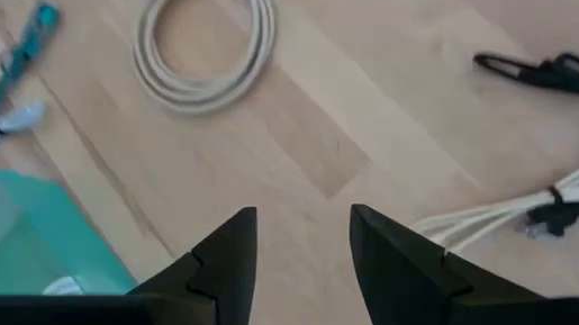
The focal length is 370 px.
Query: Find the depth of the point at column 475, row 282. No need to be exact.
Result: 6 centimeters
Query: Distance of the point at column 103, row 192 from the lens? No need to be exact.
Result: 35 centimeters
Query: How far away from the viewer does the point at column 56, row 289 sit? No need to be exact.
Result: 34 centimeters
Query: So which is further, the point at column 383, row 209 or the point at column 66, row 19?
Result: The point at column 66, row 19
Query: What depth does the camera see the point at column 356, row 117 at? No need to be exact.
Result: 31 centimeters
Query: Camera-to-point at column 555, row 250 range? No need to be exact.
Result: 27 centimeters
